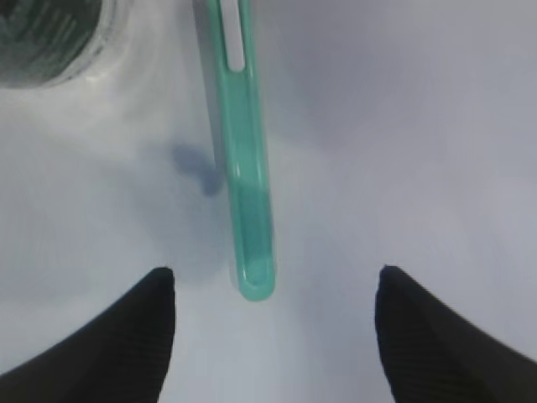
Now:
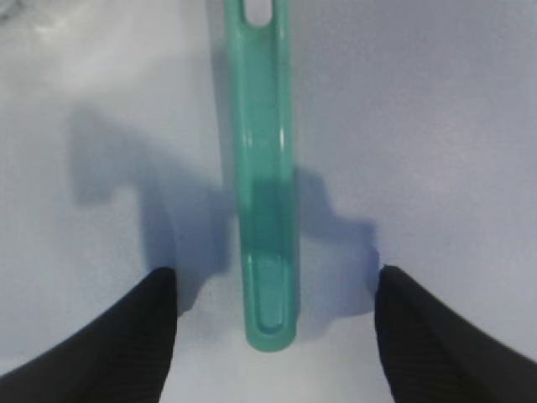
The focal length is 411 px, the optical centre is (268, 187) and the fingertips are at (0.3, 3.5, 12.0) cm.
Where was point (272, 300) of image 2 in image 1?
[256, 258]
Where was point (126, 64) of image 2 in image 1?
[148, 100]
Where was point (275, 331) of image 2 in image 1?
[260, 281]
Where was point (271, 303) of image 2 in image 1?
[256, 261]
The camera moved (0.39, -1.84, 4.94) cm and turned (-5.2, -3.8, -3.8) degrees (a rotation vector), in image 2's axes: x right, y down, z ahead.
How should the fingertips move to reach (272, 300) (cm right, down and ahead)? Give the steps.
Match in image 1: (256, 258)
Lens distortion: small
Corrected for the turn = (256, 258) rotated by (5.2, 3.8, 3.8) degrees = (280, 220)
Shift in y = 220 - 300 = -80 px
Pixels from centre = 220 - 187 = 33 px
Depth = (focal length * move down - pixels from centre * move ahead) / shift = (411 * (-1.84) - 33 * 4.94) / (-80) = (-756.24 - 163.02) / (-80) = -919.26 / (-80) = 11.5 cm
Right of the camera = (x - centre x) * depth / focal length = (272 - 268) * 11.5 / 411 = 0.1 cm
Down from the camera = (y - centre y) * depth / focal length = (300 - 187) * 11.5 / 411 = 3.2 cm
Offset = (right, down, depth) - fingertips = (0.1, 3.2, 11.5) - (0.3, 3.5, 12.0) = (-0.2, -0.3, -0.5) cm
Between the fingers? yes
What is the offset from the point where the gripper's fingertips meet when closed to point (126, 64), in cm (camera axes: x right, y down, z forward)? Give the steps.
Match in image 1: (148, 100)
Lens distortion: small
Corrected for the turn = (148, 100) rotated by (5.2, 3.8, 3.8) degrees = (182, 55)
Shift in x = 182 - 126 = 56 px
Pixels from centre = 182 - 268 = -86 px
Depth = (focal length * move right - pixels from centre * move ahead) / shift = (411 * 0.39 - (-86) * 4.94) / 56 = (160.29 - (-424.84)) / 56 = 585.13 / 56 = 10.4 cm
Right of the camera = (x - centre x) * depth / focal length = (126 - 268) * 10.4 / 411 = -3.6 cm
Down from the camera = (y - centre y) * depth / focal length = (64 - 187) * 10.4 / 411 = -3.1 cm
Offset = (right, down, depth) - fingertips = (-3.6, -3.1, 10.4) - (0.3, 3.5, 12.0) = (-3.9, -6.6, -1.6) cm
Between the fingers? no
